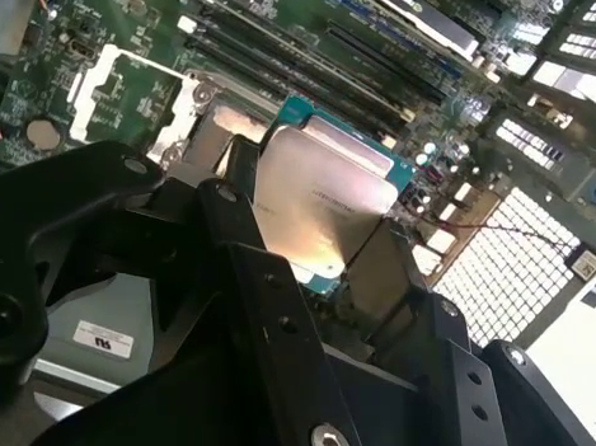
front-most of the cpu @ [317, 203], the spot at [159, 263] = The spot at [159, 263].
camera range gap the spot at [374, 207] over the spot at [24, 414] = 8 centimeters.
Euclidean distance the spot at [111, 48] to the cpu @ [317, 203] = 20 centimeters.
